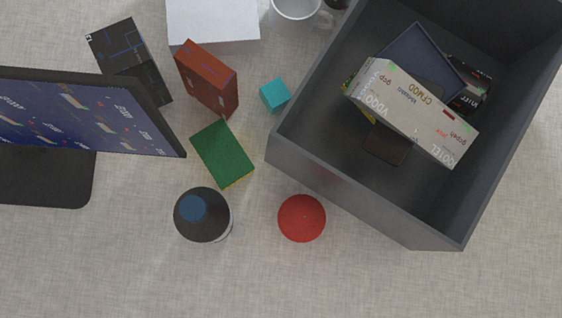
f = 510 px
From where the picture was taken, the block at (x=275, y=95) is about 34 inches away.
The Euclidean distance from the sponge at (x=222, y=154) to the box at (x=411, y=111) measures 13 inches.
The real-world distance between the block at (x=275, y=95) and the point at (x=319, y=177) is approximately 7 inches.
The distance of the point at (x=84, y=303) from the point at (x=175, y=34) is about 19 inches.
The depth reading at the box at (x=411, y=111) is 29 inches.
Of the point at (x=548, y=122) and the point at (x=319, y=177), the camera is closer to the point at (x=319, y=177).
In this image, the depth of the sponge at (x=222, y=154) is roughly 34 inches.
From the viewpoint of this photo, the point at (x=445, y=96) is 33 inches away.
